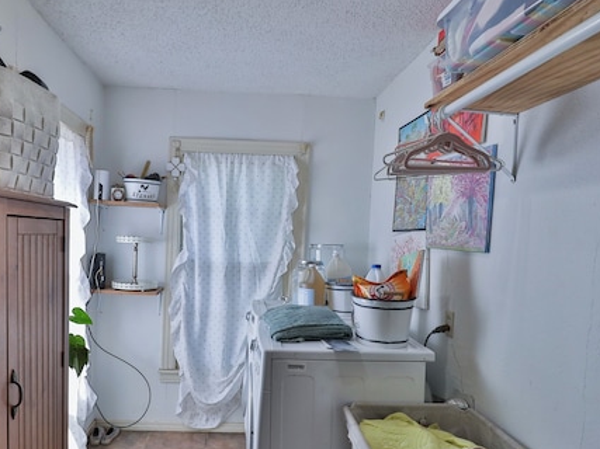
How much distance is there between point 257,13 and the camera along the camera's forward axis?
170 centimetres

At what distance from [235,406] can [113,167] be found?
189 centimetres

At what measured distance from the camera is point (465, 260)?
5.48 ft

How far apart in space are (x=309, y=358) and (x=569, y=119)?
112 centimetres

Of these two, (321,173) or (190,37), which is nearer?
(190,37)

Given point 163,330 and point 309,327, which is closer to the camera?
point 309,327

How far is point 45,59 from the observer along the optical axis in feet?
5.59

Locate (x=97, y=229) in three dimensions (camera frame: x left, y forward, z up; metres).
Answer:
(1.40, 2.51, -0.03)

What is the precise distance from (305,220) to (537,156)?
165cm

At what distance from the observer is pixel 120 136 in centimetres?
257

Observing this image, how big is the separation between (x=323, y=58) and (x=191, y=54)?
730 millimetres

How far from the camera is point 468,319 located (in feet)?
5.34

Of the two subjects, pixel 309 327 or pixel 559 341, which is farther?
pixel 309 327

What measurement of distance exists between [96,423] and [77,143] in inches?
75.3

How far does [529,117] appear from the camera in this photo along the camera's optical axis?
1.36 m

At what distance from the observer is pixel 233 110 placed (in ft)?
8.87

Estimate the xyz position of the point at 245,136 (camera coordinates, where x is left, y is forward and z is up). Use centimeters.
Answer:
(40, 272, 62)

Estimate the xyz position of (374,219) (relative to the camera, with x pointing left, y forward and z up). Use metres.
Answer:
(-0.49, 2.76, 0.03)

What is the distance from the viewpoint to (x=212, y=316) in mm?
2647

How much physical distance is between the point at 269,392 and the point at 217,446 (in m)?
1.42

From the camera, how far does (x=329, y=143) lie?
2846 mm

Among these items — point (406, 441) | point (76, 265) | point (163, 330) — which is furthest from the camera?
point (163, 330)

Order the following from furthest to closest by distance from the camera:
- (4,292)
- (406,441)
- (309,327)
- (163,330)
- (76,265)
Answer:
(163,330), (76,265), (309,327), (406,441), (4,292)
